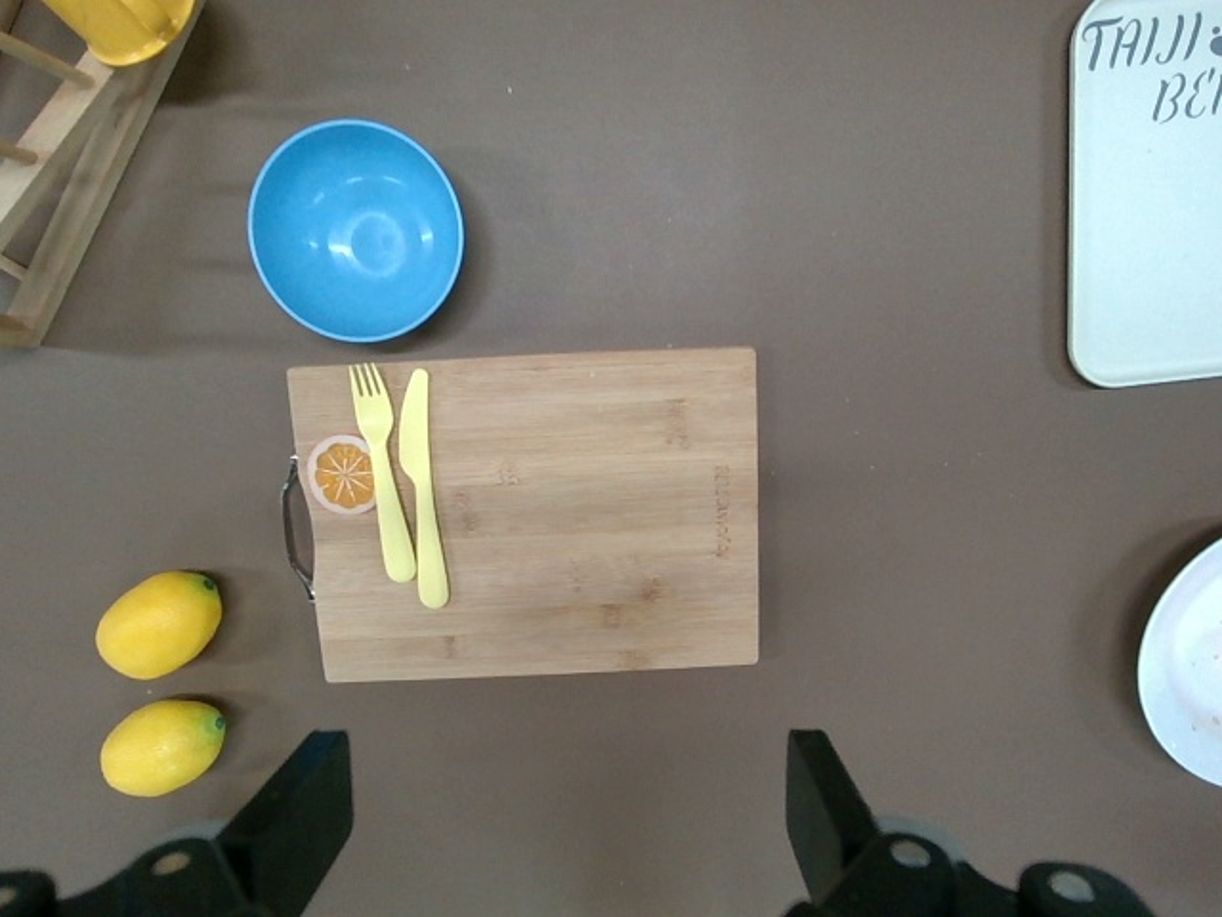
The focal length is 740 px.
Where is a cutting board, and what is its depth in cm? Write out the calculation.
Pixel: (596, 476)
Edges: (313, 524), (757, 506)
Size in the image = sqrt((757 - 313)^2 + (524 - 506)^2) = 444 px
Real size: about 32.1 cm
Distance from the camera = focal length * real size / size in the image = 740 * 32.1 / 444 = 53.5 cm
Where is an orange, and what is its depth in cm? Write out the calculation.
Pixel: (337, 469)
Edges: (339, 434), (339, 512)
Size in the image = 512 - 434 = 78 px
Real size: about 5.6 cm
Distance from the camera = focal length * real size / size in the image = 740 * 5.6 / 78 = 53.1 cm
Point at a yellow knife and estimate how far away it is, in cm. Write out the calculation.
Pixel: (413, 421)
Edges: (410, 379), (431, 606)
Size in the image = sqrt((431 - 410)^2 + (606 - 379)^2) = 228 px
Real size: about 16.4 cm
Distance from the camera = focal length * real size / size in the image = 740 * 16.4 / 228 = 53.2 cm
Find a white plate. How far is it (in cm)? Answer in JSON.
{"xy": [1180, 644], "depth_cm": 55.8}
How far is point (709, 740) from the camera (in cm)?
58.1
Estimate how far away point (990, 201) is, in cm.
51.4
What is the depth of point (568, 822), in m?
0.591
